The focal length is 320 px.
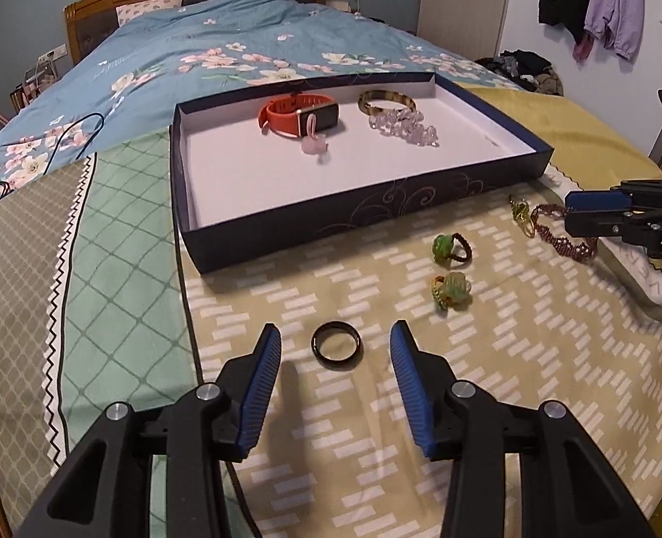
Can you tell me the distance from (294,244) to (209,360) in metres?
0.080

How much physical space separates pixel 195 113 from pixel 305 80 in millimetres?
115

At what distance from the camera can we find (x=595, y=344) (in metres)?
0.139

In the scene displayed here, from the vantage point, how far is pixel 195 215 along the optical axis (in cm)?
19.1

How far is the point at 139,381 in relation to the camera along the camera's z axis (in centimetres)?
12.3

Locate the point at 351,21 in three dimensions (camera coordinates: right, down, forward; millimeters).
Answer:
(88, -1109, 1114)

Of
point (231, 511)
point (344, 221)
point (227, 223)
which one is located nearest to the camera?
point (231, 511)

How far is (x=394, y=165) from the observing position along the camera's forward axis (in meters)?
0.234

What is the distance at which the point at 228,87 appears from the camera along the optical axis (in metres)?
0.453

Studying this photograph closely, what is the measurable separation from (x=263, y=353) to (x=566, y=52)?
6.506 ft

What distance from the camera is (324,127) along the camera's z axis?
0.844ft

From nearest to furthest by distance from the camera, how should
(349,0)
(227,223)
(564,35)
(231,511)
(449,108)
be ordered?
(231,511) < (227,223) < (449,108) < (564,35) < (349,0)

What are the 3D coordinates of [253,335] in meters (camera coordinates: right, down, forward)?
(-0.036, 0.031, 0.144)

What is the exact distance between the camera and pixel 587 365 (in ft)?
0.431

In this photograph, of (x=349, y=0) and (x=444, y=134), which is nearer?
(x=444, y=134)

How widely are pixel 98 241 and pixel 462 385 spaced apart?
8.83 inches

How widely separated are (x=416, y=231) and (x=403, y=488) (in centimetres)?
14.4

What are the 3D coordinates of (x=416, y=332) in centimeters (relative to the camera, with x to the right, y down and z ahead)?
(4.1, 3.1, 14.9)

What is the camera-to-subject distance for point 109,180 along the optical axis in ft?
0.721

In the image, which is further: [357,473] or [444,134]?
[444,134]

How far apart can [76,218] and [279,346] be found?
0.668 feet

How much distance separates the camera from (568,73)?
1.106m

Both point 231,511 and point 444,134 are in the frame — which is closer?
point 231,511
